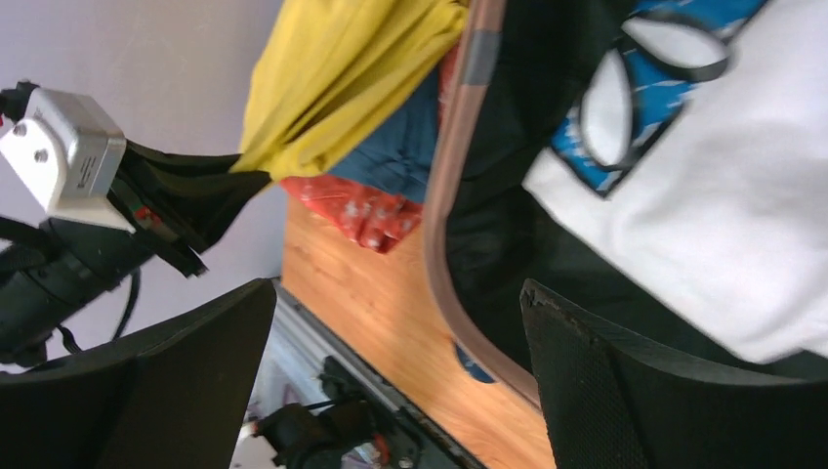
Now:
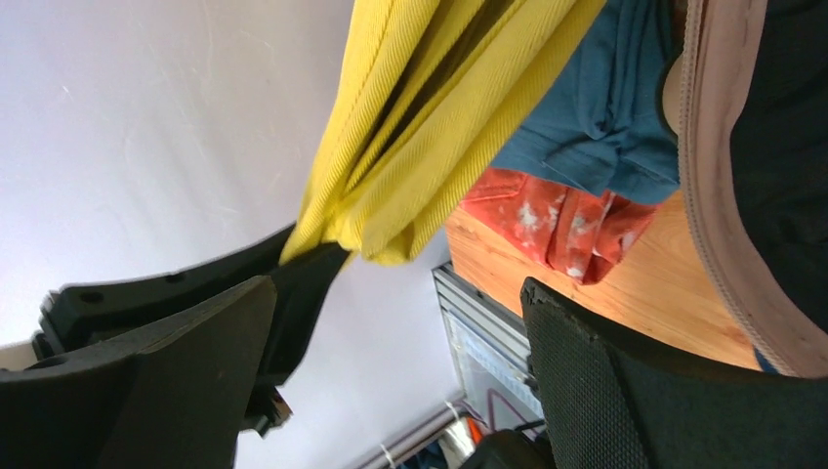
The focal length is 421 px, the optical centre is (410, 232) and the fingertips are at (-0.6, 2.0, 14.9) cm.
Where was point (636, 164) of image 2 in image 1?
[415, 179]
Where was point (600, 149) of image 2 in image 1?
[399, 168]
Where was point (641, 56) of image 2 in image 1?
[423, 120]
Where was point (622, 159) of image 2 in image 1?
[408, 175]
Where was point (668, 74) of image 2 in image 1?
[434, 136]
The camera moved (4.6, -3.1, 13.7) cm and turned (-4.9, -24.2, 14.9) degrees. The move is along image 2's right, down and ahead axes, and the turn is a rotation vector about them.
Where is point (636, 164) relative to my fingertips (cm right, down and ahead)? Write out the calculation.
Match in image 1: (415, 179)
Lens distortion: too large to triangulate
Estimated depth ≈ 22.9 cm
Right of the camera = (x − centre x) × depth ÷ focal length = (636 − 410) × 22.9 ÷ 421 = 12.3 cm
Down from the camera = (y − centre y) × depth ÷ focal length = (164 − 232) × 22.9 ÷ 421 = -3.7 cm
From the fingertips = (right, down, depth) − fingertips = (12.3, -3.7, 22.9) − (-0.6, 2.0, 14.9) = (12.9, -5.7, 8.0) cm
Between the fingers? no
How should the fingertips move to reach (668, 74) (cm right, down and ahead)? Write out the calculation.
Match in image 1: (434, 136)
Lens distortion: too large to triangulate
Estimated depth ≈ 18.0 cm
Right of the camera ≈ 11.2 cm
Down from the camera ≈ -6.8 cm
From the fingertips = (right, down, depth) − fingertips = (11.2, -6.8, 18.0) − (-0.6, 2.0, 14.9) = (11.8, -8.8, 3.1) cm
Between the fingers? no
